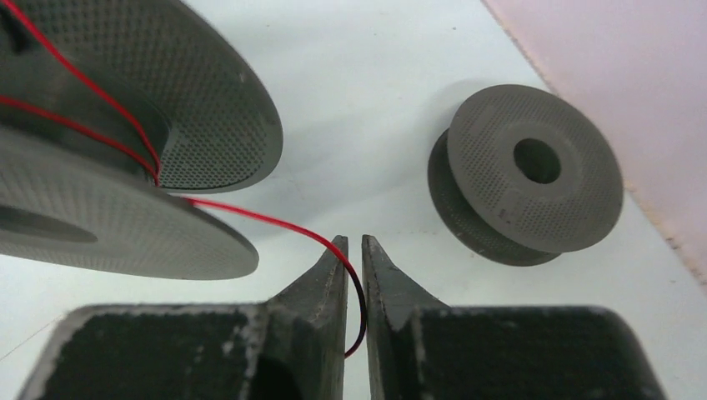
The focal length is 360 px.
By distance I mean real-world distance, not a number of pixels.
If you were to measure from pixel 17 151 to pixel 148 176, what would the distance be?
0.278 ft

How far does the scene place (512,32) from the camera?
55.1cm

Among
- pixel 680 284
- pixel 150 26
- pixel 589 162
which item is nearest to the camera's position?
pixel 150 26

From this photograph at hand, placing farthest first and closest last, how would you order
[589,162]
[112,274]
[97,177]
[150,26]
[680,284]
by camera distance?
[680,284] → [589,162] → [112,274] → [150,26] → [97,177]

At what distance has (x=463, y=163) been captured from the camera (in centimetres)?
35.8

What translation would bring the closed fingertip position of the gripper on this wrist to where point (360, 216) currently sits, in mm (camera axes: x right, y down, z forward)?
(5, -1, 240)

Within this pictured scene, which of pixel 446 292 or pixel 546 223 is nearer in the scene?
pixel 546 223

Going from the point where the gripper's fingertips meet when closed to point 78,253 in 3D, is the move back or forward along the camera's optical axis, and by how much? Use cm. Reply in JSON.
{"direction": "forward", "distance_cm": 3.0}

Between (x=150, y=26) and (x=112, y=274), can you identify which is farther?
(x=112, y=274)

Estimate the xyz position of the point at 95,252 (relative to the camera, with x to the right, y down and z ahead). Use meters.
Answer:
(-0.126, 0.024, 0.171)

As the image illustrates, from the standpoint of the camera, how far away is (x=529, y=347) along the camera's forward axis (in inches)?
1.27

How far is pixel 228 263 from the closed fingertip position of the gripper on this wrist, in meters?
0.065

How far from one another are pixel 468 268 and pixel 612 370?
374mm

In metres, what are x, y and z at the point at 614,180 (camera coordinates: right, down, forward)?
(0.275, -0.023, 0.380)

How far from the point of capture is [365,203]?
0.396 m

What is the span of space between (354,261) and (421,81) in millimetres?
263

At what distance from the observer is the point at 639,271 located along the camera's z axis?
422 millimetres

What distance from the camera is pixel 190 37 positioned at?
0.128 m

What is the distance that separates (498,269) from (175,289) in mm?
329

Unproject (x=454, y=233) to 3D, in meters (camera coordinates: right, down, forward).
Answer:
(0.109, 0.036, 0.398)

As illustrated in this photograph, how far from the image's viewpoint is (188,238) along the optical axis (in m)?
0.141

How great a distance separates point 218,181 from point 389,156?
24.0 centimetres

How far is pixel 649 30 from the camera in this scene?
0.403 metres

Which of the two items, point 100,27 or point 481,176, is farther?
point 481,176

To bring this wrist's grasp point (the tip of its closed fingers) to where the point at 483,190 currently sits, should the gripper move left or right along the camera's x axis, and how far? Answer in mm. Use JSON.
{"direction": "right", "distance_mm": 125}

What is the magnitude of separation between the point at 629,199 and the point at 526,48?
261mm

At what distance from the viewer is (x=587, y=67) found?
476 millimetres
